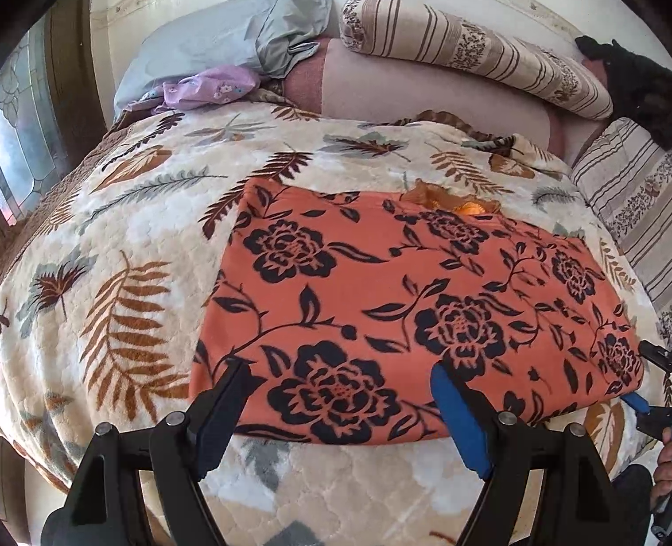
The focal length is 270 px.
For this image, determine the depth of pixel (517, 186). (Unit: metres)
About 0.420 m from the camera.
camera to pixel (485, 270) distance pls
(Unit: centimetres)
Somewhere near 22.9 cm.
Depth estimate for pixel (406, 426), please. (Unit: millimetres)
That's 140 mm.
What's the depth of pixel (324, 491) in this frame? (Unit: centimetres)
Maybe 12.5 cm.
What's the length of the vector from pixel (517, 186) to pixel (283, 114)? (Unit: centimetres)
roughly 49.7 cm
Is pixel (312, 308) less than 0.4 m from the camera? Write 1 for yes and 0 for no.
1
